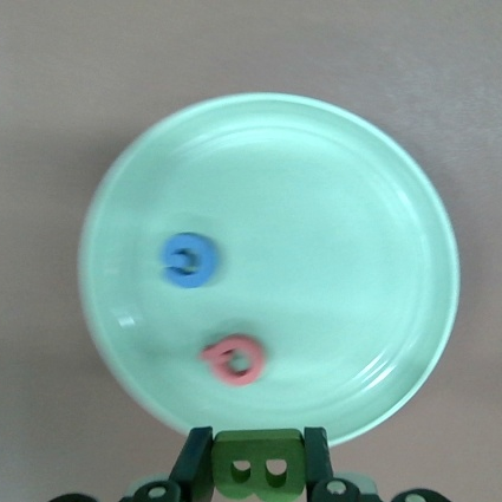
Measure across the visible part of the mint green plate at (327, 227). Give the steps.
Actual span ≈ 19.6 cm
Edges: (80, 249), (458, 281)
Span in pixels = √((458 - 80)² + (281 - 249)²) = 379 px
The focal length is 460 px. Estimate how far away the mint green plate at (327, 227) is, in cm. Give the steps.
Distance from the camera = focal length · actual span / span in pixels = 460 · 19.6 / 379 = 23.8 cm
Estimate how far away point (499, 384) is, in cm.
27.1
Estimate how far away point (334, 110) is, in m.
0.210
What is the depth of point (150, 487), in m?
0.117
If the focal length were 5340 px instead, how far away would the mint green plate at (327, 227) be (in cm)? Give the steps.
Distance from the camera = focal length · actual span / span in pixels = 5340 · 19.6 / 379 = 276.2 cm
